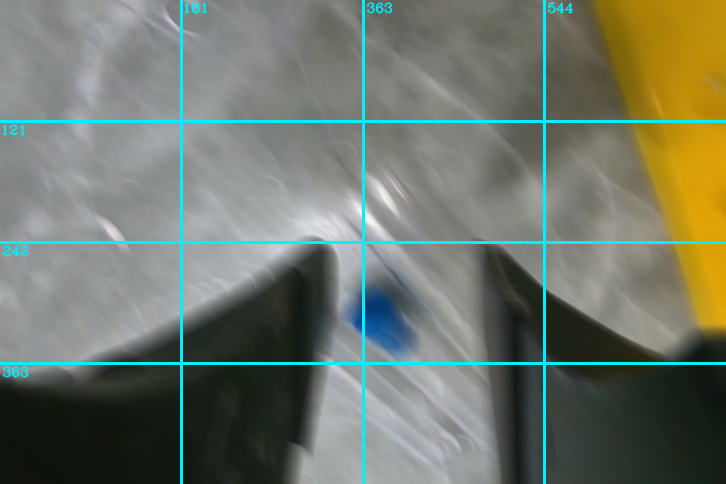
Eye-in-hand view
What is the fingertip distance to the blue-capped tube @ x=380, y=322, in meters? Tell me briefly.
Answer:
It measures 0.033 m.
